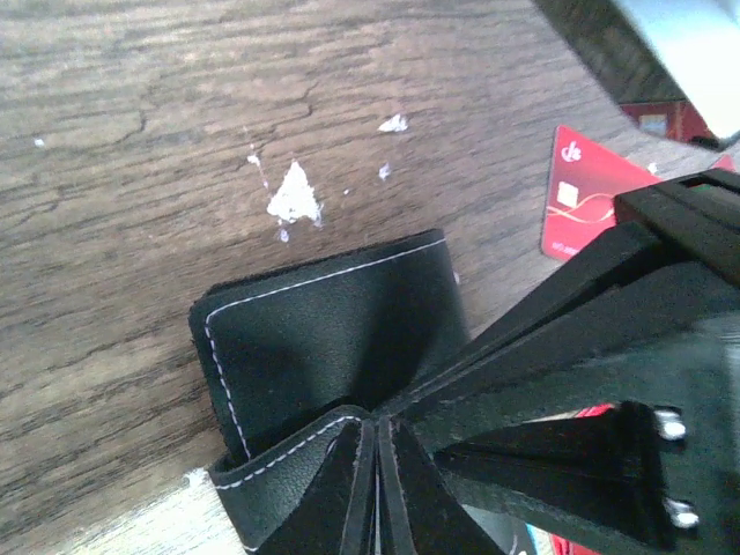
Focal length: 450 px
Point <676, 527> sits 87 mm from the camera.
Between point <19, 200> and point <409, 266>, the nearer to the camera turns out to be point <19, 200>.
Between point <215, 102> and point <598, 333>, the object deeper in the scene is point <215, 102>.
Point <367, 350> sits 120 mm from the camera.
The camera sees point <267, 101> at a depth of 125 mm.
